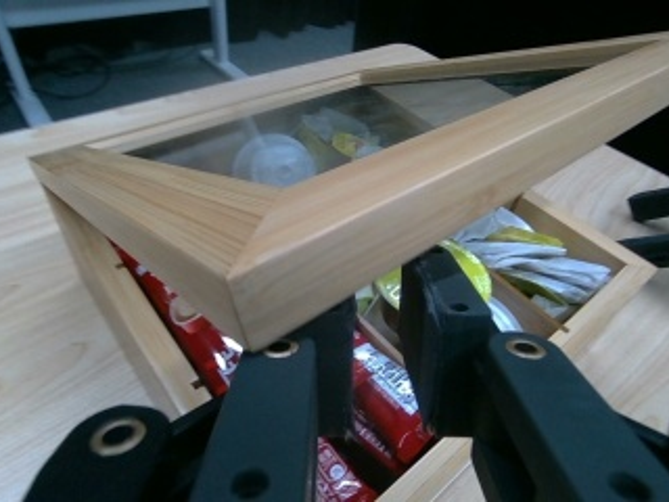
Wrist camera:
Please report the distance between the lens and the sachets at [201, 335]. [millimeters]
178mm
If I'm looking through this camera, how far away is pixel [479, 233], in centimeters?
24.4cm
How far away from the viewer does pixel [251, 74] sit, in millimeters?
1948mm
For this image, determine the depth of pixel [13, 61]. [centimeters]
145.3cm
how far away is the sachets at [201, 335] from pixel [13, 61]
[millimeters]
1740mm
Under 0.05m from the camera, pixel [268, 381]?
No
